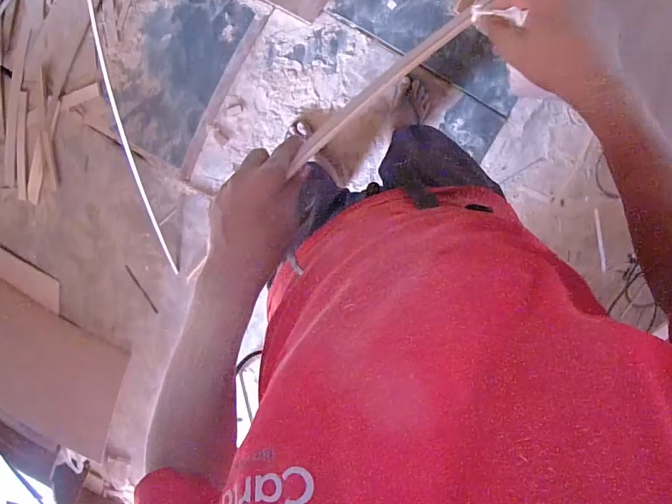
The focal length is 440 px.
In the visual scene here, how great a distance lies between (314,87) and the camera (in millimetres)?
1236

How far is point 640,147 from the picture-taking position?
27.3 cm

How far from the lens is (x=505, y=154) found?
1.31m

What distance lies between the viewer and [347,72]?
3.999 feet

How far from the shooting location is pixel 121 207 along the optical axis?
131.5cm

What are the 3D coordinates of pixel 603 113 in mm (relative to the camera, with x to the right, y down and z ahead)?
(199, -107, 276)

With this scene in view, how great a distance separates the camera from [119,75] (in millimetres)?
1150

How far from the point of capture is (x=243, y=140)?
1.29 m

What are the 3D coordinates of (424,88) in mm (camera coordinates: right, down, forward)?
(247, -485, 1217)

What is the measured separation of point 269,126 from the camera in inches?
50.49

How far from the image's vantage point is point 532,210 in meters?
1.43

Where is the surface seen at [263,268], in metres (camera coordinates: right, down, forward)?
(-0.064, 0.015, 0.379)
